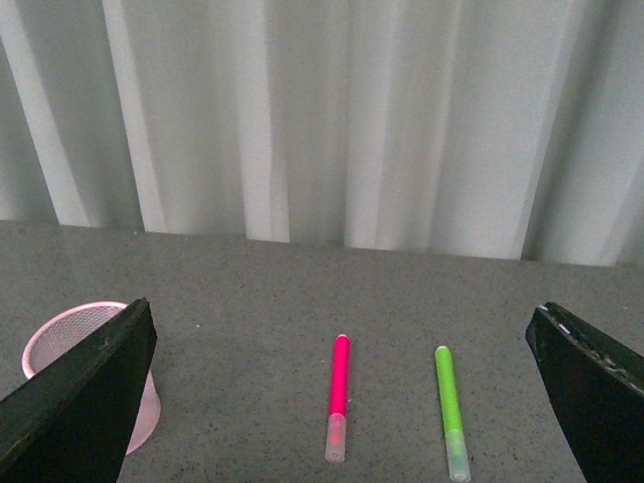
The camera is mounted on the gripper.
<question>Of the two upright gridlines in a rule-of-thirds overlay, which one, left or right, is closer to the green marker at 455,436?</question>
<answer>Right.</answer>
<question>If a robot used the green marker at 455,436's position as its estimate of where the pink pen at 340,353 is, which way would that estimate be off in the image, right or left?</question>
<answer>Right.</answer>
